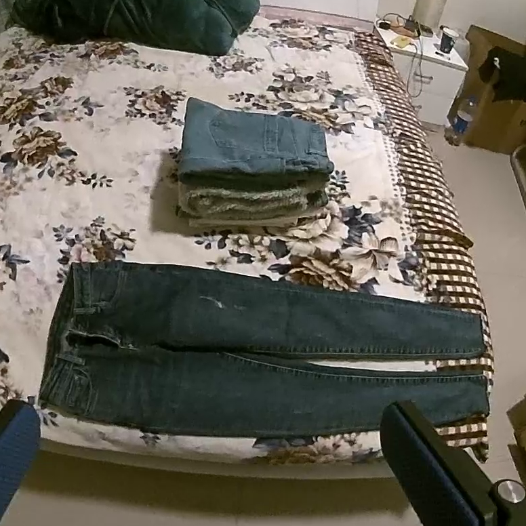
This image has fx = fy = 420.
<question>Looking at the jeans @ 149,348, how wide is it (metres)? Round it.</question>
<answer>0.29</answer>
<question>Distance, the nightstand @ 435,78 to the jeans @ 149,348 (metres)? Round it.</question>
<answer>1.87</answer>
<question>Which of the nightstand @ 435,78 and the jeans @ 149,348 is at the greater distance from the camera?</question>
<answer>nightstand</answer>
